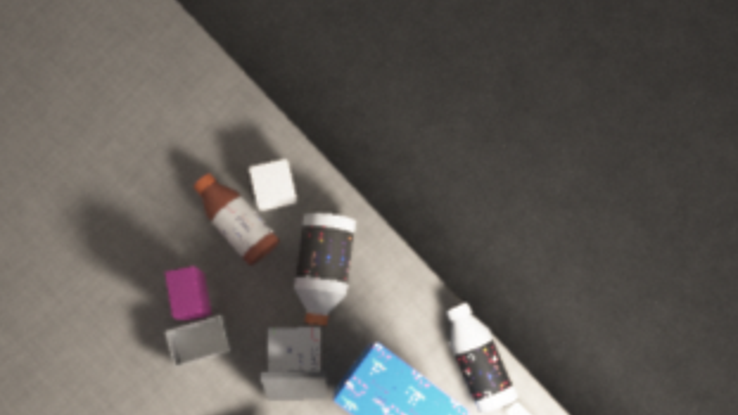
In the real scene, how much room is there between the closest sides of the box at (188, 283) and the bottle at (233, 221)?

5.3 centimetres

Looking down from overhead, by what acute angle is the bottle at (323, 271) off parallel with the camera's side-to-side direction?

83°

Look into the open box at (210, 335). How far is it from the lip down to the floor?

4.5 centimetres

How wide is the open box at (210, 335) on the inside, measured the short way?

4.5 centimetres

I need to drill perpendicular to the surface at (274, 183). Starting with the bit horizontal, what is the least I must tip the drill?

90°

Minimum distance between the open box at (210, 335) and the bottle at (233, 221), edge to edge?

7.7 centimetres

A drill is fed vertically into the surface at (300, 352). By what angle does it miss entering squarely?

0°

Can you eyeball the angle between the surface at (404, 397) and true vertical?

90°

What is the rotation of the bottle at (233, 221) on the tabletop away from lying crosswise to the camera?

49°

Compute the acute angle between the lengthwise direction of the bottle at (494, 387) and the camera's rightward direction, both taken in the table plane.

67°

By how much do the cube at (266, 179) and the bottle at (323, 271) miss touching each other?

2.6 centimetres

